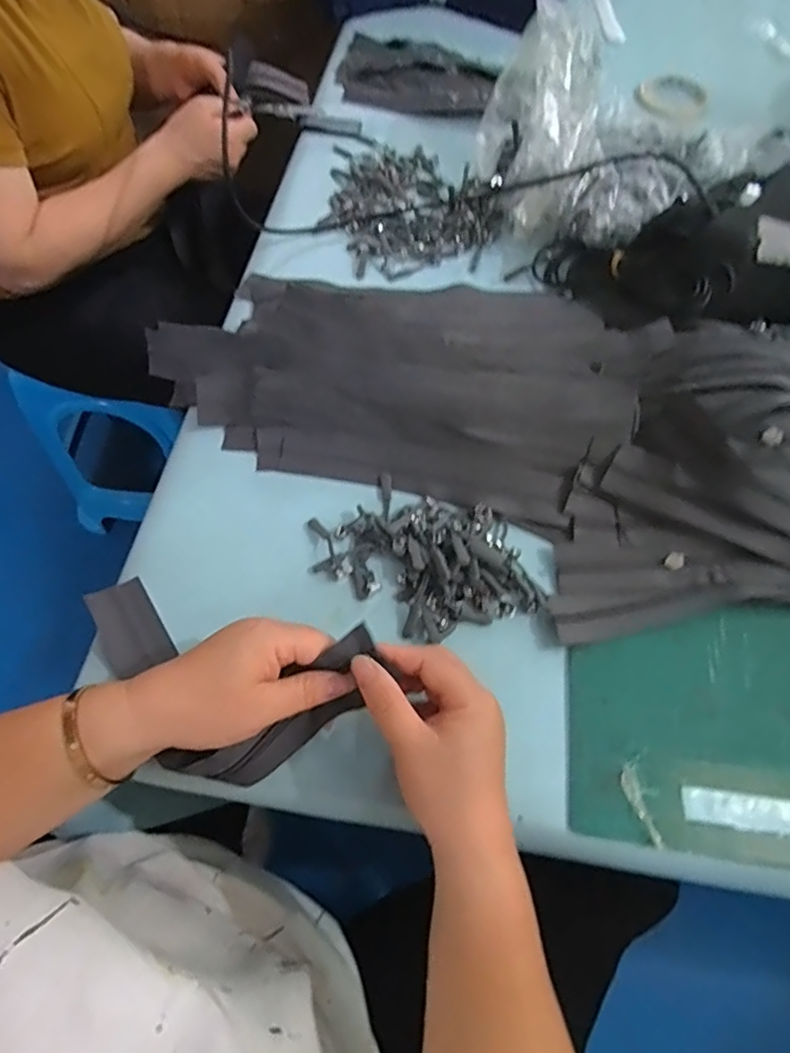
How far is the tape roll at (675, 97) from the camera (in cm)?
79.2
